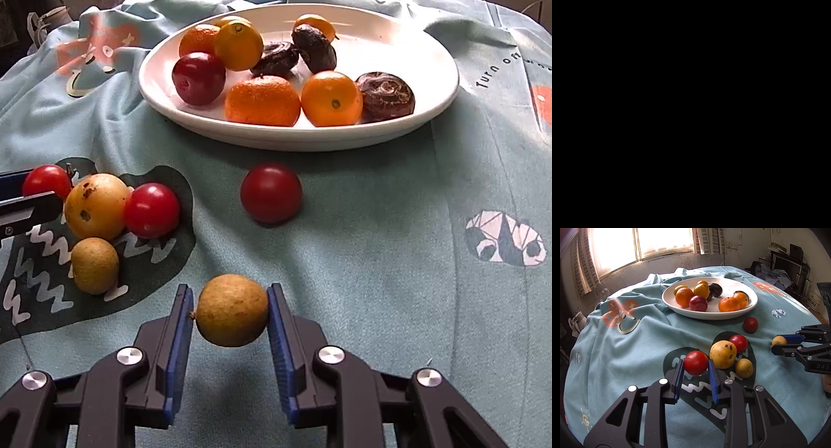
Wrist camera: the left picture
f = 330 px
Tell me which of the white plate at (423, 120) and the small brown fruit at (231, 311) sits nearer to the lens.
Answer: The small brown fruit.
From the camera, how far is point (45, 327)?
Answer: 134 millimeters.
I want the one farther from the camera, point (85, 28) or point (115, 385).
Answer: Point (85, 28).
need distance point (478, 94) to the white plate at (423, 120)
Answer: 120 millimeters.
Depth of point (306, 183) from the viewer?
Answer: 178 millimeters.
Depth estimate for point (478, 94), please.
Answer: 224 millimeters.
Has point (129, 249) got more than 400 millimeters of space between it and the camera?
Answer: No.
